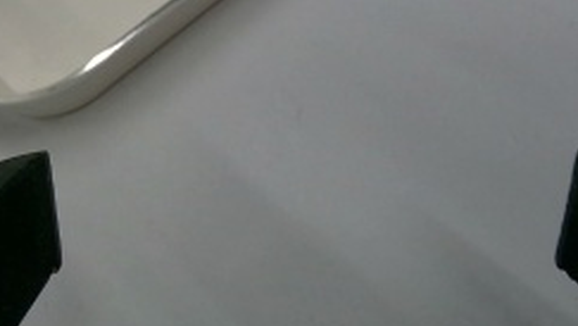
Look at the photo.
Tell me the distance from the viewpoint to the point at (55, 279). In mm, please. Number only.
130

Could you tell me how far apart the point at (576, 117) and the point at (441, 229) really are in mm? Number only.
51

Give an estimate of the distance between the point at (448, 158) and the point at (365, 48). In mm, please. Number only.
44

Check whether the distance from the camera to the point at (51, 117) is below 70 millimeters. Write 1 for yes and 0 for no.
0

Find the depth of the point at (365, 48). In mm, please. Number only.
160

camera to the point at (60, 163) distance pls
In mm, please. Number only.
147

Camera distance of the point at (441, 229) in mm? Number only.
129

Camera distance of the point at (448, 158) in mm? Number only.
139

